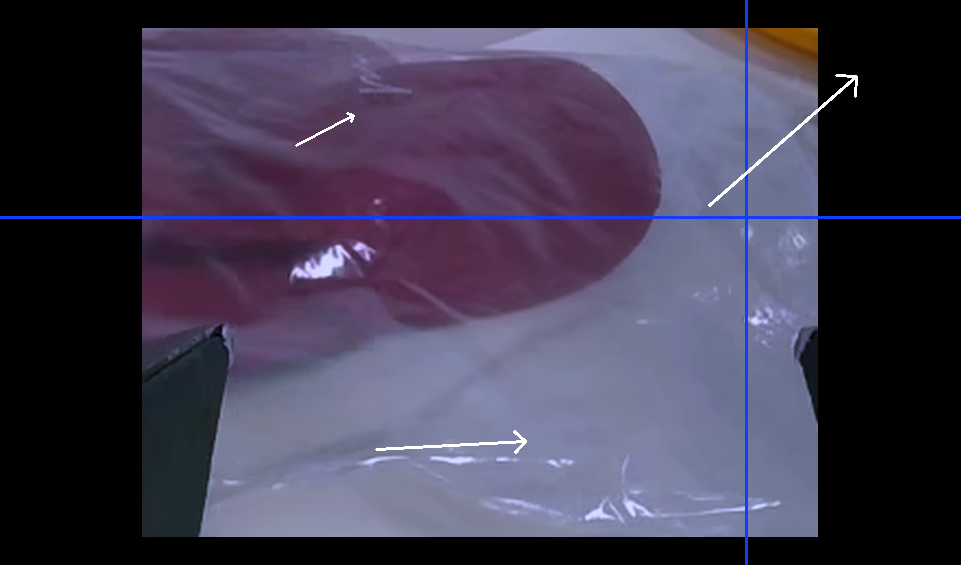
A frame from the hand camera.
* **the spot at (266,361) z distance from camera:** 23 centimeters
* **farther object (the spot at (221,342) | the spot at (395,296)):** The spot at (395,296)
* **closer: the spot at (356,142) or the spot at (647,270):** The spot at (356,142)
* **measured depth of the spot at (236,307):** 22 centimeters
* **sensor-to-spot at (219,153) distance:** 23 centimeters
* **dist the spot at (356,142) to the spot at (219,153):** 4 centimeters
